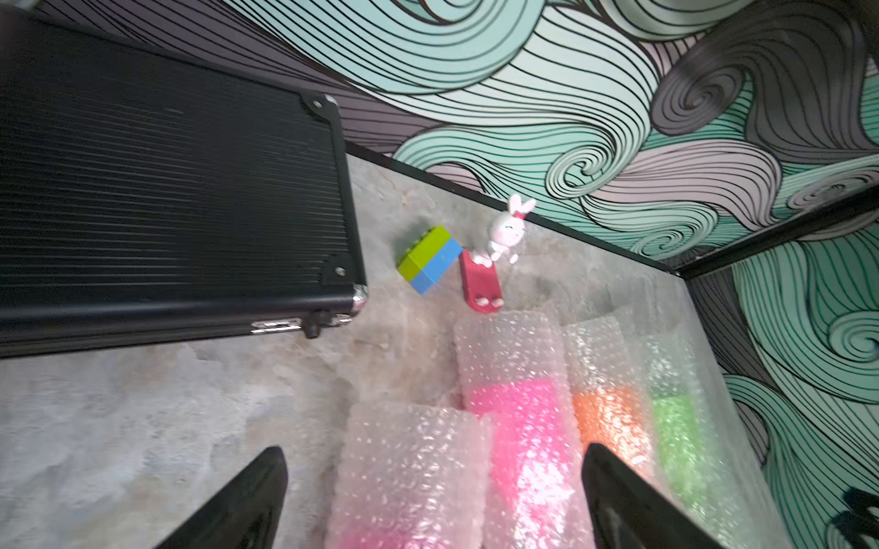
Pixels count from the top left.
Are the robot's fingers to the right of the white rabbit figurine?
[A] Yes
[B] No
[B]
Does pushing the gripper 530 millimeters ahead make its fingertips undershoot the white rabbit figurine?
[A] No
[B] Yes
[A]
